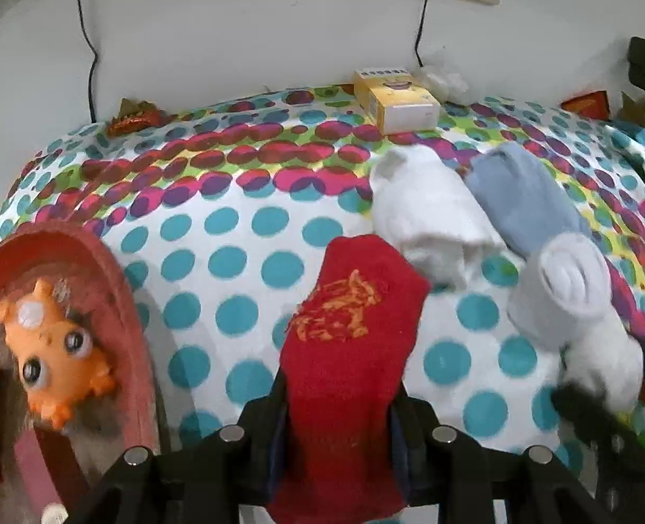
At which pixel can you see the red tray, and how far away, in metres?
(129,312), 0.126 metres

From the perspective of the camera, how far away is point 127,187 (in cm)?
23.8

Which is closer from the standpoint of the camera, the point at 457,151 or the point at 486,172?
the point at 486,172

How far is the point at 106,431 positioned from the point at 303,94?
32.1 cm

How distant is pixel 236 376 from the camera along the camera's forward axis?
145 millimetres

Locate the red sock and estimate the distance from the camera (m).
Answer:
(348, 359), 0.089 m

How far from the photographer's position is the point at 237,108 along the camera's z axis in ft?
0.961

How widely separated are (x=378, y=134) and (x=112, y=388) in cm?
25.8

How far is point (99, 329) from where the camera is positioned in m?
0.161

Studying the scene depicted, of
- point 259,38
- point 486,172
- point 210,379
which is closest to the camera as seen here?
point 210,379

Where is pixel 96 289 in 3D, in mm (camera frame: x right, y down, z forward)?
(-151, 16, 177)

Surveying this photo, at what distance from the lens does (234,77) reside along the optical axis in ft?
0.951

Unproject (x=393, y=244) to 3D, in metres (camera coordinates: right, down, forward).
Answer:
(0.032, -0.008, 0.143)

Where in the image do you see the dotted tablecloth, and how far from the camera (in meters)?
(216, 259), 0.186 meters

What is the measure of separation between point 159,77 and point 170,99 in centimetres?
3.1

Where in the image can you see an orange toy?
(53, 349)

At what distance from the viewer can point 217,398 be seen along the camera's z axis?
139mm

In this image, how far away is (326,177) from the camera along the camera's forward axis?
0.724 ft

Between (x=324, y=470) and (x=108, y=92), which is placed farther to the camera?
(x=108, y=92)

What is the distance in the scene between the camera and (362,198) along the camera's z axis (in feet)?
0.678
